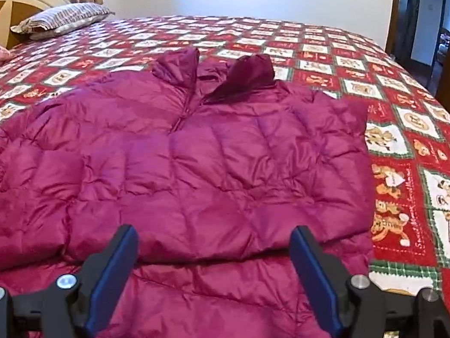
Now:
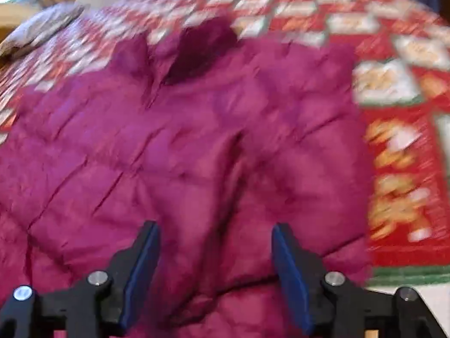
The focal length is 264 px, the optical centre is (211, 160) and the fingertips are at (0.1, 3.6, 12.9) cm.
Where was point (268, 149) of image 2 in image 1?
[301, 165]
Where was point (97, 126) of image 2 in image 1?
[138, 120]
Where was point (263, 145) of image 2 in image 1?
[297, 162]
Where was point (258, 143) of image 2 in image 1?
[294, 160]
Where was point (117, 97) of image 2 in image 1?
[158, 100]
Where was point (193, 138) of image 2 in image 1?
[241, 147]
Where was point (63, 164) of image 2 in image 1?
[100, 144]
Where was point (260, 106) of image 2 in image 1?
[295, 135]
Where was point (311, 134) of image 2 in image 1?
[335, 158]
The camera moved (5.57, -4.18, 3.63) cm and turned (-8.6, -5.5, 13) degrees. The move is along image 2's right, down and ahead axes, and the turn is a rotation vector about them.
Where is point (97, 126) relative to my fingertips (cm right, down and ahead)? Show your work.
In image 1: (138, 120)
Lens distortion: too large to triangulate
Depth by eye ≈ 26.8 cm
Right of the camera ≈ -12.6 cm
Down from the camera ≈ -3.7 cm
Offset = (right, down, depth) - fingertips = (-12.6, -3.7, 26.8) - (0.1, 3.6, 12.9) = (-12.7, -7.3, 13.9) cm
Between the fingers? no
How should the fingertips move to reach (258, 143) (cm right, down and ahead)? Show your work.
In image 1: (294, 160)
Lens distortion: small
With the camera's turn undone = (294, 160) rotated by (8.6, 5.5, -13) degrees = (317, 97)
Shift in x = 317 - 258 = 59 px
Pixels from centre = 317 - 211 = 106 px
Depth = (focal length · move right - pixels from centre · move ahead) / shift = (264 · 5.57 - 106 · 3.63) / 59 = (1470.48 - 384.78) / 59 = 1085.7 / 59 = 18.4 cm
Right of the camera = (x - centre x) · depth / focal length = (258 - 211) · 18.4 / 264 = 3.3 cm
Down from the camera = (y - centre y) · depth / focal length = (143 - 160) · 18.4 / 264 = -1.2 cm
Offset = (right, down, depth) - fingertips = (3.3, -1.2, 18.4) - (0.1, 3.6, 12.9) = (3.2, -4.8, 5.5) cm
Between the fingers? no
